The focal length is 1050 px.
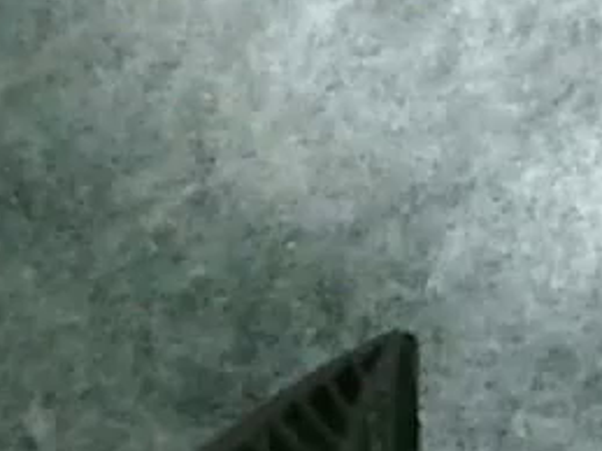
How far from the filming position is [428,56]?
0.452 feet

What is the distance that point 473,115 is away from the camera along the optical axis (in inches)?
5.36

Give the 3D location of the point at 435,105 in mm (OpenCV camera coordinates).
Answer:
(18, -16, 137)

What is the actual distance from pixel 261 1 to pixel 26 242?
0.044 meters

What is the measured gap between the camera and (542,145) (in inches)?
5.29

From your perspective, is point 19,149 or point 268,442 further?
point 19,149

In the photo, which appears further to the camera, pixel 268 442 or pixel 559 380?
pixel 559 380

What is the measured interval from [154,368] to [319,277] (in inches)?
0.93

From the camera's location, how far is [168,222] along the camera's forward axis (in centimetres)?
14.1

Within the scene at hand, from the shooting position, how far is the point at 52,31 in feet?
0.481

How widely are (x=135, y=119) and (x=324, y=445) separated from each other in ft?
0.191

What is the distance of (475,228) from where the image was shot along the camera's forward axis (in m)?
0.135

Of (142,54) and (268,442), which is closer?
(268,442)

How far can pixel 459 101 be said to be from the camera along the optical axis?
13.7 cm

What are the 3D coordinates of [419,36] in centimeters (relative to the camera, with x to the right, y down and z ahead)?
(1.5, -2.5, 13.8)

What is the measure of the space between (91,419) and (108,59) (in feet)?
0.153

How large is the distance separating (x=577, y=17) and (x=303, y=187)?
43 mm

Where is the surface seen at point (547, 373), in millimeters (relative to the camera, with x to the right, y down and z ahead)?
(31, 19, 132)

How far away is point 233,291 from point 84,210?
2.2cm

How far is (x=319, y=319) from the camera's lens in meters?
0.137

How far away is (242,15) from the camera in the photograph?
0.467ft
